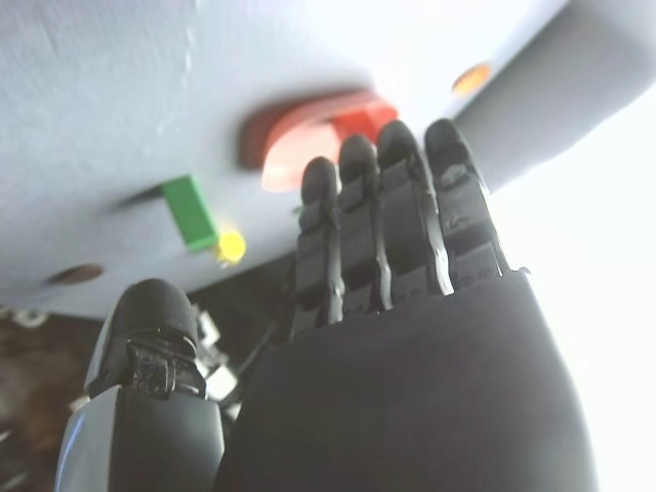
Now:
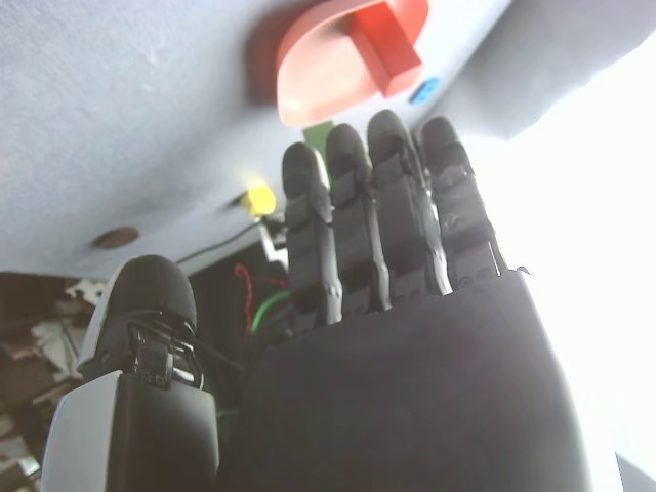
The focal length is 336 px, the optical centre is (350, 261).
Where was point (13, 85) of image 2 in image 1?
[27, 142]
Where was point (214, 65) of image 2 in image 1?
[212, 138]
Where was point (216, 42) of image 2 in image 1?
[217, 122]
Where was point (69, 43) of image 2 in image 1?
[88, 115]
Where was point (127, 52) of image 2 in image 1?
[138, 125]
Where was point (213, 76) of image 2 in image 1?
[209, 146]
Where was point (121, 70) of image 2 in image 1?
[128, 137]
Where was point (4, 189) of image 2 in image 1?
out of view
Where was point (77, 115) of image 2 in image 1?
[77, 168]
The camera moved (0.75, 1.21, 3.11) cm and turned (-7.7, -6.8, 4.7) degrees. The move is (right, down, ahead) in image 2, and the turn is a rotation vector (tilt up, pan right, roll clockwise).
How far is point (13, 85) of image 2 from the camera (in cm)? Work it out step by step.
In image 1: (27, 142)
Lens distortion: too large to triangulate
Depth by eye ~ 17.5 cm
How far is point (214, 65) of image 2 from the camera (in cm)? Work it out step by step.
In image 1: (212, 138)
Lens distortion: small
Corrected for the turn = (212, 138) rotated by (7.7, 6.8, -4.7) degrees = (239, 101)
Shift in y = 101 - 65 = 36 px
Pixels from centre = 101 - 261 = -160 px
Depth = (focal length * move down - pixels from centre * move ahead) / shift = (336 * 1.21 - (-160) * 3.11) / 36 = (406.56 - (-497.6)) / 36 = 904.16 / 36 = 25.1 cm
